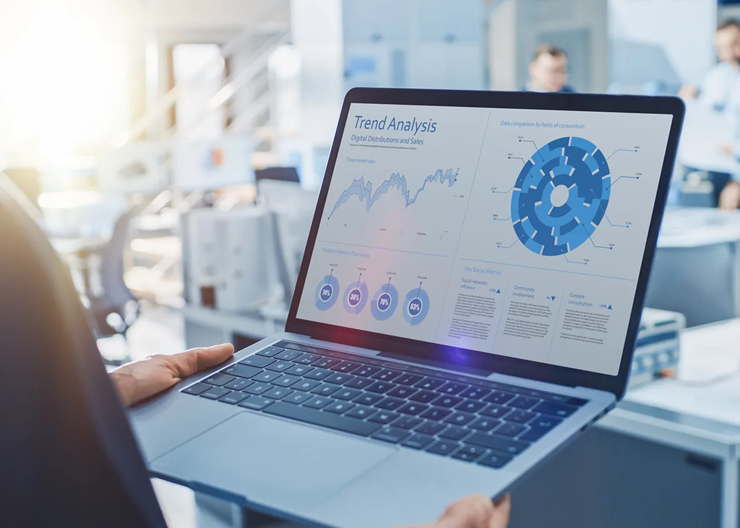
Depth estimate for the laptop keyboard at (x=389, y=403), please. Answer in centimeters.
85.9

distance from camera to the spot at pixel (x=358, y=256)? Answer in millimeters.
980

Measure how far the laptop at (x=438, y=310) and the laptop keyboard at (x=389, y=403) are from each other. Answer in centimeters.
10.5

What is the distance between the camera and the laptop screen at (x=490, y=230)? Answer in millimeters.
929

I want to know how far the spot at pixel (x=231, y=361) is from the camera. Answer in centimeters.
95.2

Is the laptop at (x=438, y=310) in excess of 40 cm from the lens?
yes

